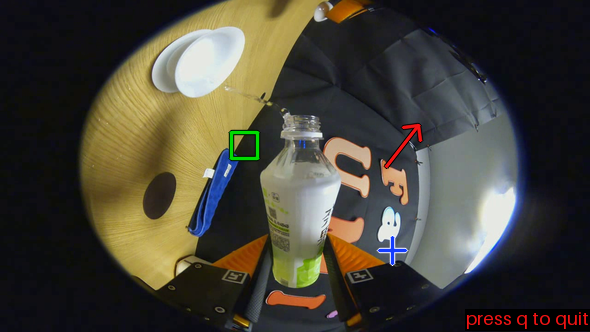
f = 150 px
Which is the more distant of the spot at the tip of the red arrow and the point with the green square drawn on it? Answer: the spot at the tip of the red arrow
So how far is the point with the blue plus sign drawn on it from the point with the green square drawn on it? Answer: 104 cm
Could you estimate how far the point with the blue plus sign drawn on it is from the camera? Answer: 62 cm
